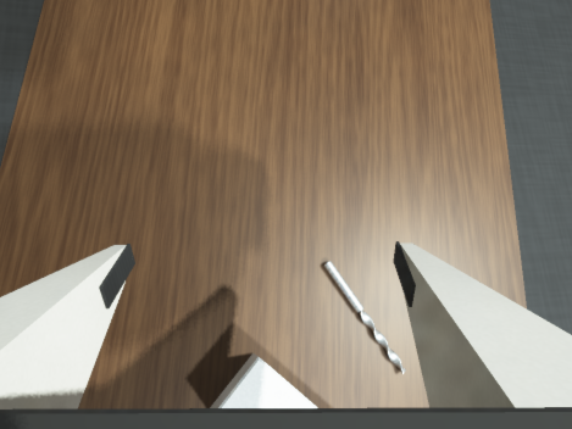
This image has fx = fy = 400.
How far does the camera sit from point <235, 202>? approx. 0.182 m
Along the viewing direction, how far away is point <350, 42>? approx. 0.216 m
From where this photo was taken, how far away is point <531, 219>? approx. 0.209 m
